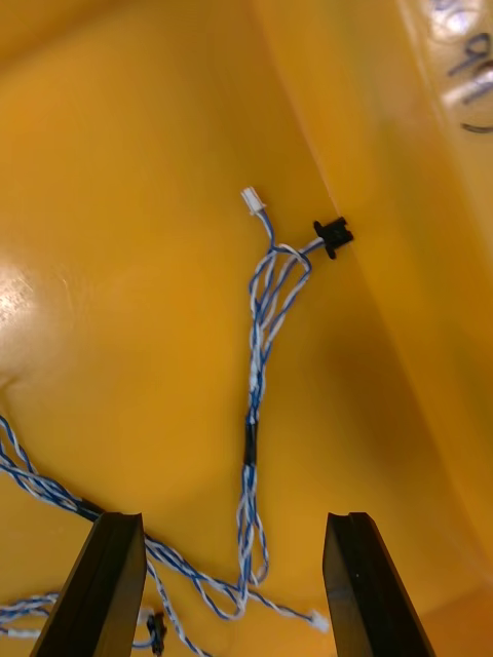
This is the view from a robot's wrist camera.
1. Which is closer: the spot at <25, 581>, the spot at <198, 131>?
The spot at <198, 131>.
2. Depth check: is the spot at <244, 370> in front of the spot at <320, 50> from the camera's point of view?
No.
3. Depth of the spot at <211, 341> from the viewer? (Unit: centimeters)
Close to 15.0 centimeters.
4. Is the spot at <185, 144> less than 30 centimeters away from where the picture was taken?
Yes.
